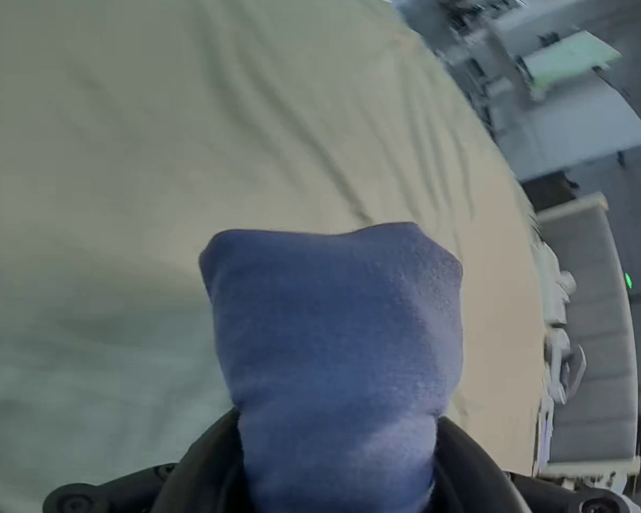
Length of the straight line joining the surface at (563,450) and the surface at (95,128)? Just about 143.7 centimeters.
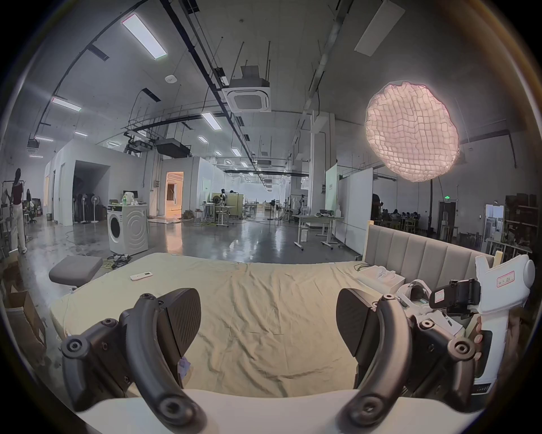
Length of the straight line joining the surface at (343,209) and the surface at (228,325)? Just about 416.5 centimeters.
